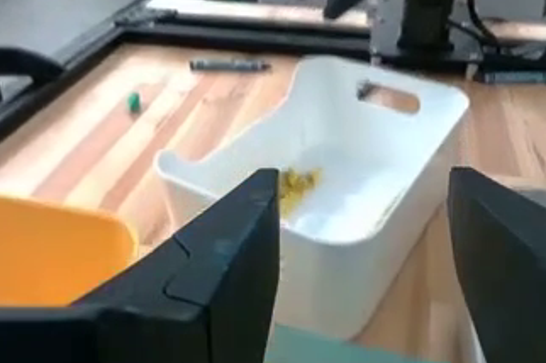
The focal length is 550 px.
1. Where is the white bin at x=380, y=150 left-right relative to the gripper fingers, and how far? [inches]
Right by 1.5 inches
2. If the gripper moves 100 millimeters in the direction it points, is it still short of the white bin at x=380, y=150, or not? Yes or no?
Yes
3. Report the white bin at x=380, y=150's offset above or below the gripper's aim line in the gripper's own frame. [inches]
Down by 5.0 inches
